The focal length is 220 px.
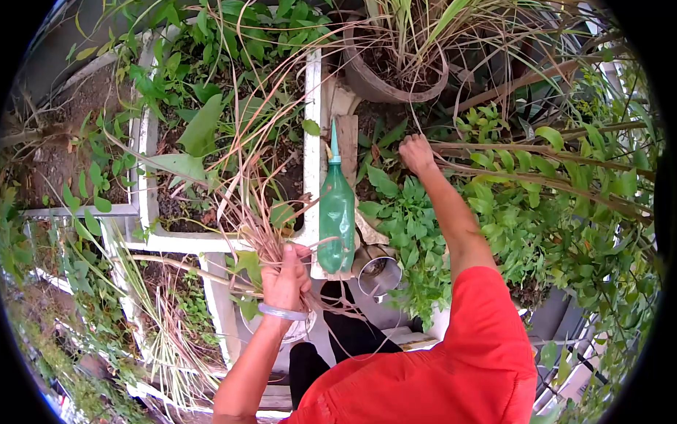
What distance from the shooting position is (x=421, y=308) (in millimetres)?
530

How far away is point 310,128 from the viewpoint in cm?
40.8

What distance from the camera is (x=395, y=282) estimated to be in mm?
611

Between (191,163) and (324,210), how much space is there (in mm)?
360

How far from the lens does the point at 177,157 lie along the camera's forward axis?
0.721 ft

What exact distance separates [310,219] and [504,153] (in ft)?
1.30

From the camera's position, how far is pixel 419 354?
246 mm

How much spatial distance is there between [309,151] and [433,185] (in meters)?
0.25

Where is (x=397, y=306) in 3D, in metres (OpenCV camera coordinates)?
(0.164, 0.259, 0.565)

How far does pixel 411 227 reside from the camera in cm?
52.8

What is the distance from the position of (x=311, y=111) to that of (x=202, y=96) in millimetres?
217

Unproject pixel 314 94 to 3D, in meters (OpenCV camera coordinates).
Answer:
(-0.048, -0.239, 0.412)

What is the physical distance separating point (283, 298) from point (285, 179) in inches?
11.44

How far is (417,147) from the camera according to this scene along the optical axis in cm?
47.4

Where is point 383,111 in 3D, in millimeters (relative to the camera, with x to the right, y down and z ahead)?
(146, -322, 661)

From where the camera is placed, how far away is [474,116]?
1.217 ft

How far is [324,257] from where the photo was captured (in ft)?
1.85
